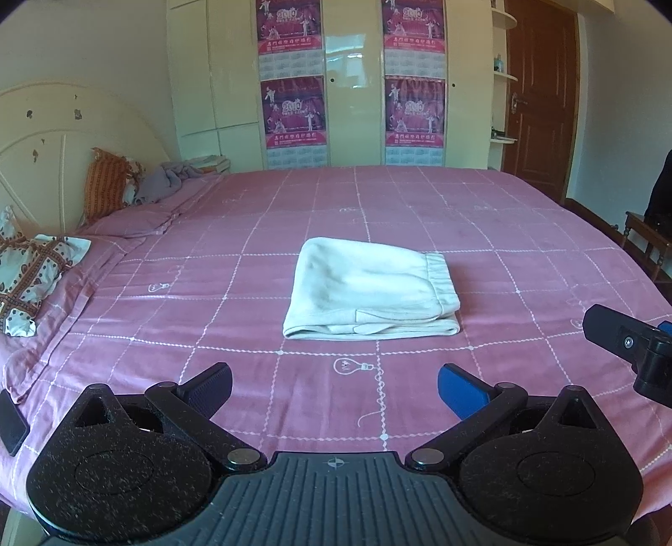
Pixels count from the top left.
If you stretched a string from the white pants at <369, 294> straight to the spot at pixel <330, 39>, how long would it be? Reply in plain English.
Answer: Somewhere around 172.3 cm.
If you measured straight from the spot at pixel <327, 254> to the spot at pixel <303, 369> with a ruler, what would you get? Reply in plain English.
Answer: ~27.1 cm
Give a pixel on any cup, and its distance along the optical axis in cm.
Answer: No cup in view, so I can't say.
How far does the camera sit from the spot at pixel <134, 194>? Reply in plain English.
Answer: Roughly 108.1 cm from the viewpoint.
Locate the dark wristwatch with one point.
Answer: I don't see the dark wristwatch anywhere in the frame.
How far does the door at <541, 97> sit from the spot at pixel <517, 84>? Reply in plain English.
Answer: The distance is about 27.4 cm.
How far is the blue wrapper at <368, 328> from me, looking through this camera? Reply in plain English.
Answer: I don't see any blue wrapper in this image.
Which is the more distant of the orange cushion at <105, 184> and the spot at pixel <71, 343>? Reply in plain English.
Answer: The orange cushion at <105, 184>, I'd say.
